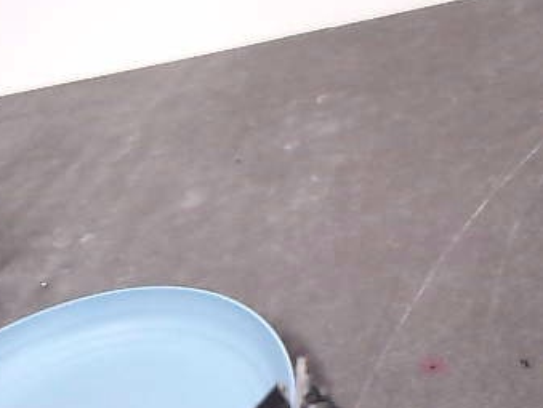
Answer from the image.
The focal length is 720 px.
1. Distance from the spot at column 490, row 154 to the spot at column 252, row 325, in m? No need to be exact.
0.21 m
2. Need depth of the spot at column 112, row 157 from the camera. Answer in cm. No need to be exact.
60 cm
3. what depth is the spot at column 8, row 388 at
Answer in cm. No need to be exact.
34 cm
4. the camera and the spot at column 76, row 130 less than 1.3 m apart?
yes
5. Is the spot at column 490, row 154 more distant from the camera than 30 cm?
yes
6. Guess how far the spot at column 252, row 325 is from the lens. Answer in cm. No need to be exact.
32 cm
